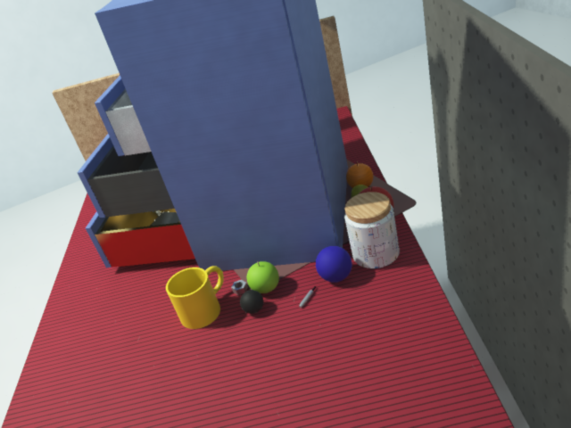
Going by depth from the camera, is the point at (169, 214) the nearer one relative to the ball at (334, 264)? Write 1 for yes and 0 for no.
0

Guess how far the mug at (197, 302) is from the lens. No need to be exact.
about 100 centimeters

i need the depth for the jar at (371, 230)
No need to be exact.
about 100 centimeters

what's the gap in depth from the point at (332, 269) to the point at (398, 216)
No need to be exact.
about 16 centimeters

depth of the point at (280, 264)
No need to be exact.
about 112 centimeters

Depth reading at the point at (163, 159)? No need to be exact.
about 101 centimeters

